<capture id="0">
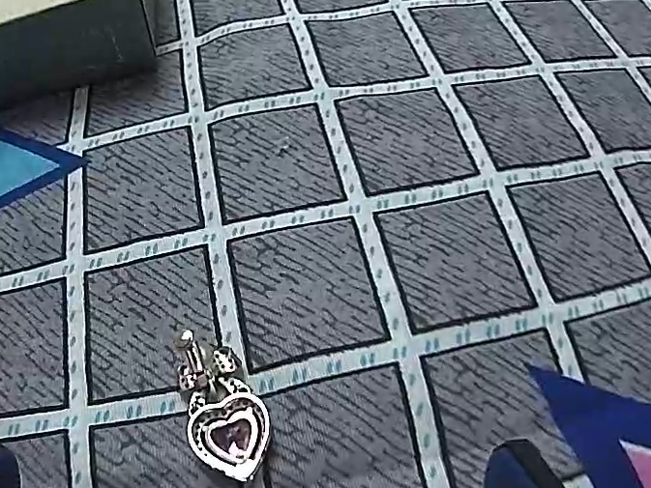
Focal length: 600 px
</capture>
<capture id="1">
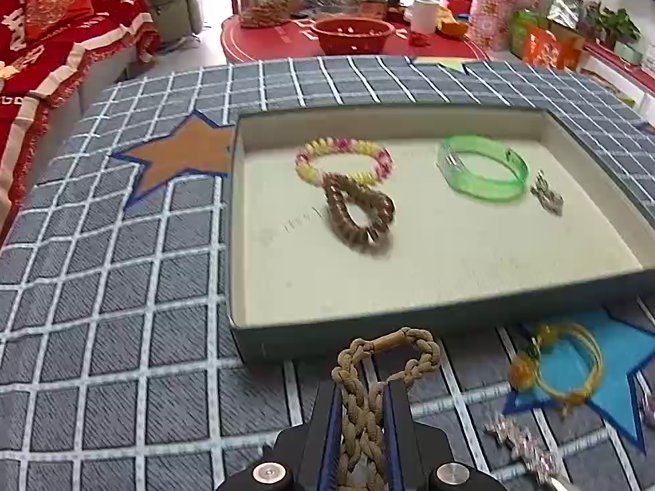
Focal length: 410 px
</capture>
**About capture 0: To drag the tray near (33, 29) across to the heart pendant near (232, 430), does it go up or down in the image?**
Down.

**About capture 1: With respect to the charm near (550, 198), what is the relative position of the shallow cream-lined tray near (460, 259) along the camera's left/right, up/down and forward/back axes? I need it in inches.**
3.4in to the left; 2.1in down; 1.8in back.

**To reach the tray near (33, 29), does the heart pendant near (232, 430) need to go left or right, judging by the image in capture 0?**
Left.

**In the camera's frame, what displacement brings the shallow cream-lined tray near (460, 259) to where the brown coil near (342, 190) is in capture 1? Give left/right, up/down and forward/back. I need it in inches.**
2.9in to the left; 1.9in up; 1.0in forward.

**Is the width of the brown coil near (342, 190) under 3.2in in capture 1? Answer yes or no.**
Yes.

